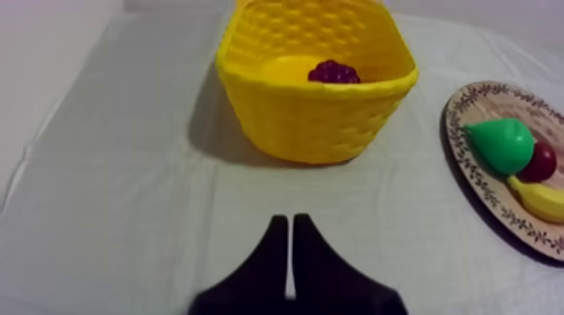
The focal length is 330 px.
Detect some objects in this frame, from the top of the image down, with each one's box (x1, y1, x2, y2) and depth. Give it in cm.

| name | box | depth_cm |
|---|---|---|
| yellow basket | [217, 0, 418, 164] | 45.3 |
| dark red toy fruit | [308, 59, 361, 84] | 37.8 |
| decorated plate | [444, 81, 564, 261] | 41.8 |
| green toy pear | [465, 118, 535, 175] | 30.7 |
| dark red toy fruit | [518, 142, 557, 183] | 30.6 |
| yellow toy banana | [509, 176, 564, 223] | 28.1 |

